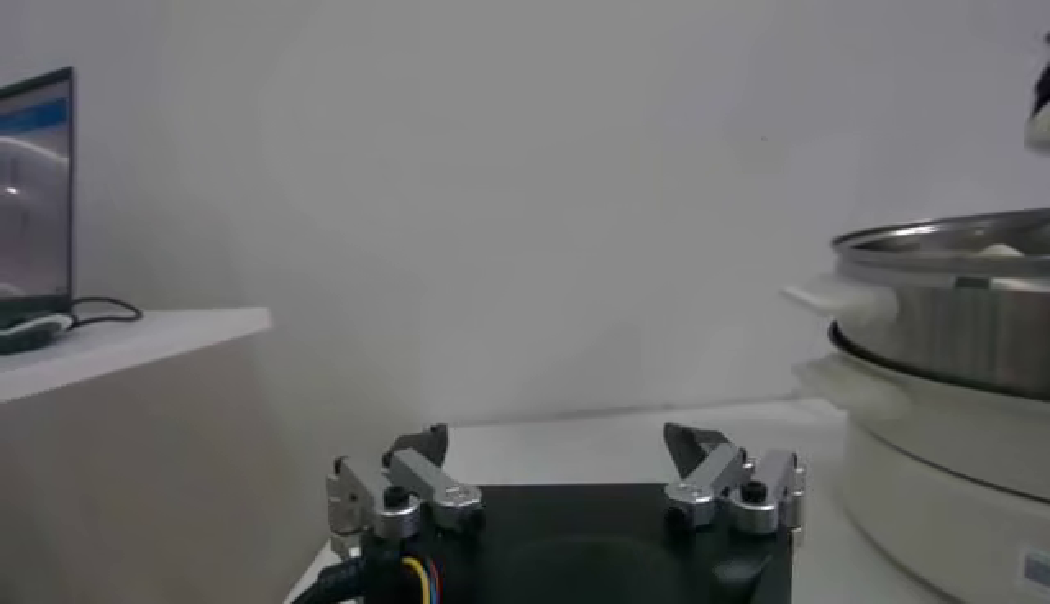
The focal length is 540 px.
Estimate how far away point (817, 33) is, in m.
0.594
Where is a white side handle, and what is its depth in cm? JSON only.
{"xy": [865, 394], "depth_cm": 34.1}
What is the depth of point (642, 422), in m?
0.668
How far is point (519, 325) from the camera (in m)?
0.700
